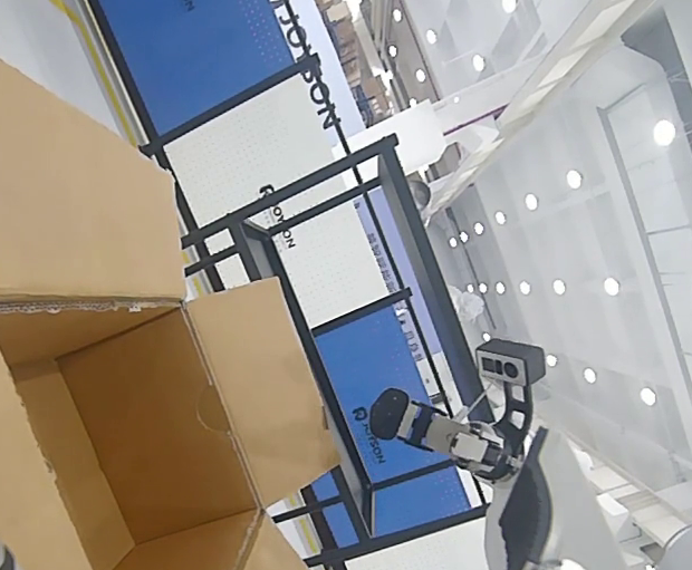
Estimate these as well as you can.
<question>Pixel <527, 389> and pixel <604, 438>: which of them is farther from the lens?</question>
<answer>pixel <604, 438></answer>
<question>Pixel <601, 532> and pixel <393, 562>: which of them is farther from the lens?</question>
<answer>pixel <393, 562></answer>
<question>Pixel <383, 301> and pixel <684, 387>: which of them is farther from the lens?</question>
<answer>pixel <684, 387></answer>
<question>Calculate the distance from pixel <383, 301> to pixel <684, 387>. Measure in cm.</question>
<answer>~408 centimeters</answer>
